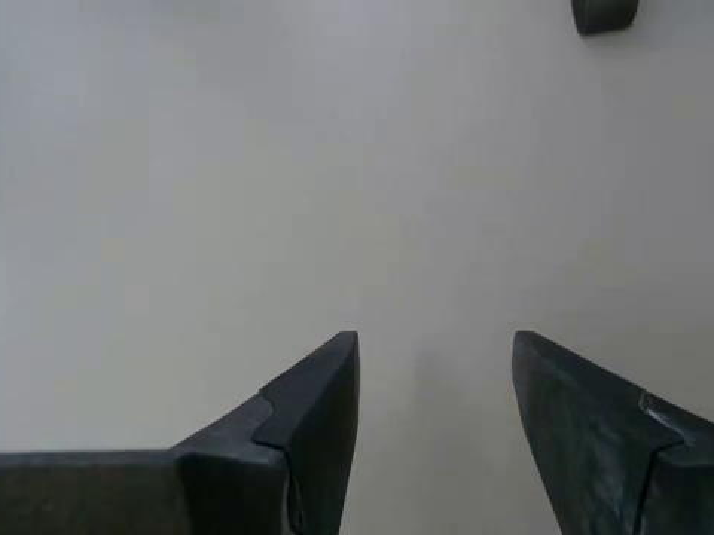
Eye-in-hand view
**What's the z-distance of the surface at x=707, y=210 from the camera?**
15.7 cm

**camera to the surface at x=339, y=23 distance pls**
22.1 cm

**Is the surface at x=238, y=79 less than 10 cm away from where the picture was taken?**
No

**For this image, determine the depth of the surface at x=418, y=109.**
19.5 cm

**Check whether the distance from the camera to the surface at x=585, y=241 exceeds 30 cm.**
No

